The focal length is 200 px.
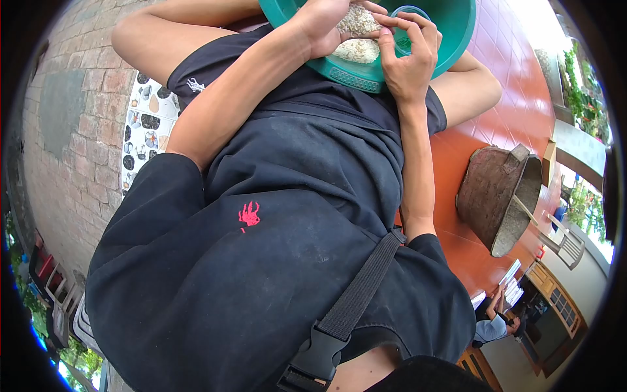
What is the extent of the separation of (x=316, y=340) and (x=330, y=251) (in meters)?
0.092

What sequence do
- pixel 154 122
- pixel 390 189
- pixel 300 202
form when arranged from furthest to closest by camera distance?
pixel 154 122, pixel 390 189, pixel 300 202

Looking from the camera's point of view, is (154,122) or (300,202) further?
(154,122)

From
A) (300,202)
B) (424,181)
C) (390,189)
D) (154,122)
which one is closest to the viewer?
(300,202)

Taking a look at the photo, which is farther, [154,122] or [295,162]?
[154,122]

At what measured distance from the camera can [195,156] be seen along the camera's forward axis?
0.765ft

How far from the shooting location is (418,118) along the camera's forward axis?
241 millimetres

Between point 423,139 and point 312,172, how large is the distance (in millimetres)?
181

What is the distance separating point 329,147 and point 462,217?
61.2cm

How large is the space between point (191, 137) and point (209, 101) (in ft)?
0.178

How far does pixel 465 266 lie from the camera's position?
845 mm

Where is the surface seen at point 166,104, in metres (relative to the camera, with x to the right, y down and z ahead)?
(-0.422, -0.265, 0.426)

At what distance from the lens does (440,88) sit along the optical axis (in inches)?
10.69

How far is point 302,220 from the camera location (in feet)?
0.604

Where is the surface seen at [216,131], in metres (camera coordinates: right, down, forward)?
(-0.119, -0.079, 0.221)

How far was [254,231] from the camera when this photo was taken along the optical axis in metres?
0.158

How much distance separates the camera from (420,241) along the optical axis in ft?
0.960

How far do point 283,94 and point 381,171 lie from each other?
160 mm

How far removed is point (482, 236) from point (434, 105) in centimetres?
43.9

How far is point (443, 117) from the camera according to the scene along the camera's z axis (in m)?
0.296

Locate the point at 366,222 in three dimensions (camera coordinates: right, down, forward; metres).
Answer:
(0.071, 0.034, 0.248)

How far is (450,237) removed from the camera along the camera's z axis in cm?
63.3
